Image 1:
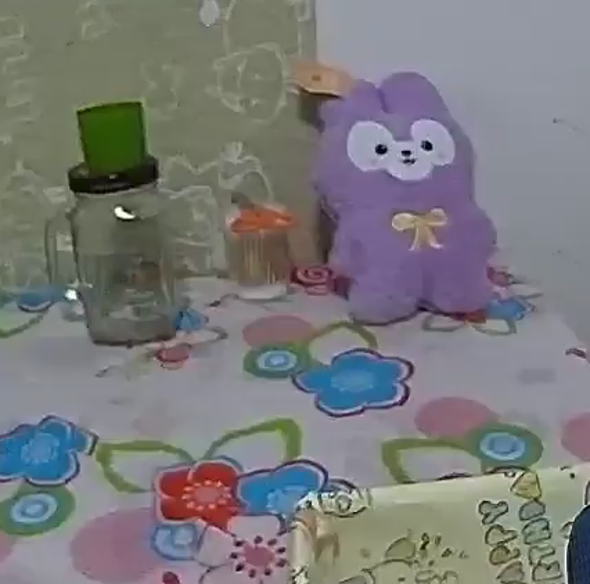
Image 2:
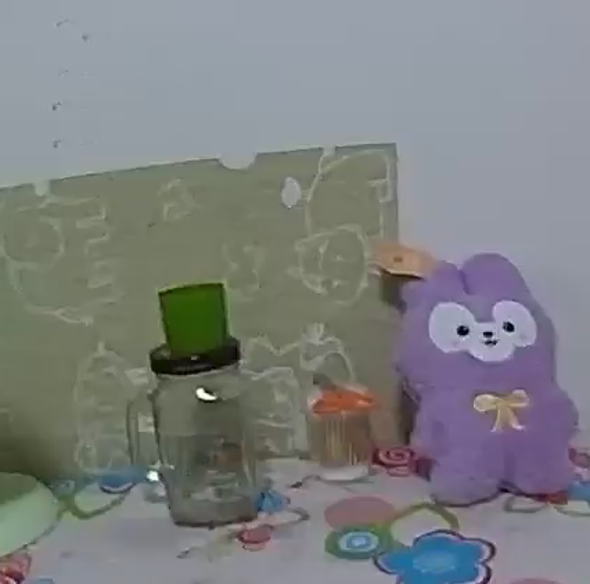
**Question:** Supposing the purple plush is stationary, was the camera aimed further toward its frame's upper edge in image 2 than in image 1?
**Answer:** Yes.

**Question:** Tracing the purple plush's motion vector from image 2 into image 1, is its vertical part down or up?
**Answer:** Up.

